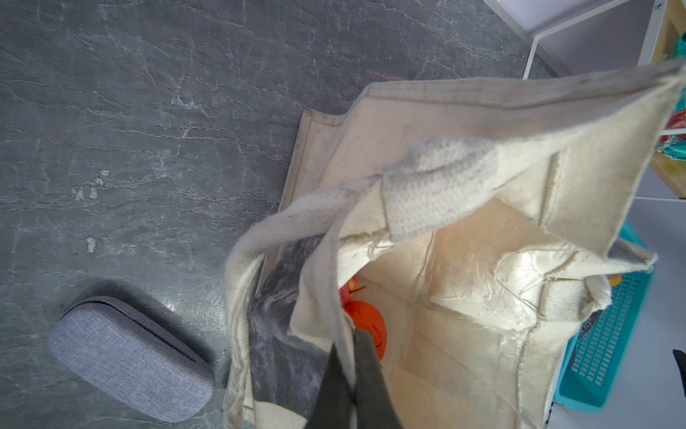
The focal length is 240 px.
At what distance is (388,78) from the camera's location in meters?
0.346

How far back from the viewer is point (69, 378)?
9.63 inches

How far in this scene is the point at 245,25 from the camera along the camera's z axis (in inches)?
10.60

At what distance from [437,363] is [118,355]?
351 mm

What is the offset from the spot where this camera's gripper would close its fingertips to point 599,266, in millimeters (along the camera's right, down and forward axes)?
(184, -13, 80)

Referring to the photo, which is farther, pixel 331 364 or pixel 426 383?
pixel 426 383

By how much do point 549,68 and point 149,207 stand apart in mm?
713

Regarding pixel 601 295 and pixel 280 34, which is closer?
pixel 601 295

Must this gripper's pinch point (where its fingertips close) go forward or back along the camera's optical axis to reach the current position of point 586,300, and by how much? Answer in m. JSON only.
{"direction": "forward", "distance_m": 0.105}

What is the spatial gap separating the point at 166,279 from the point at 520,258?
37.0 cm

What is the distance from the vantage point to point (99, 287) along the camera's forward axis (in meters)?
0.245

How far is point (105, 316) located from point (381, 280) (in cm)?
29.6

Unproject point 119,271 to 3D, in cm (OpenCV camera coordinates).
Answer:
(-23.6, 5.8, 25.0)

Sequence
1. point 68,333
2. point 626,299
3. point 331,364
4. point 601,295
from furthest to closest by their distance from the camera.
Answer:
point 626,299 > point 68,333 > point 601,295 > point 331,364

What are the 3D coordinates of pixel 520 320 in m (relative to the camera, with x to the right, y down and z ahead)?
(0.177, 0.104, 0.245)

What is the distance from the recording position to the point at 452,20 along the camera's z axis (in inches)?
14.93

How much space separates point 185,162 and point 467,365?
0.390m

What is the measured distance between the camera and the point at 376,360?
0.078 metres

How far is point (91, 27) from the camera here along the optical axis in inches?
8.72

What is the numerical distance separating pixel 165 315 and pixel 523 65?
679 millimetres

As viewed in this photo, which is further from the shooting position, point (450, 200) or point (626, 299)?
point (626, 299)

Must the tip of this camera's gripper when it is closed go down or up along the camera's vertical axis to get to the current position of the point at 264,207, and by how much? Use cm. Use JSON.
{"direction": "up", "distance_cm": 5.5}

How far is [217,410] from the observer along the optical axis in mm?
313

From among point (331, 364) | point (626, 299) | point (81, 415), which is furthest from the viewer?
point (626, 299)

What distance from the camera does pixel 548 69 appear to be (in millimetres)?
486

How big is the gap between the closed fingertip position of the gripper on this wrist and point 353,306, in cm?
21.3

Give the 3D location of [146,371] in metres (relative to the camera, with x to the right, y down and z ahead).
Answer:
(-0.202, 0.151, 0.242)
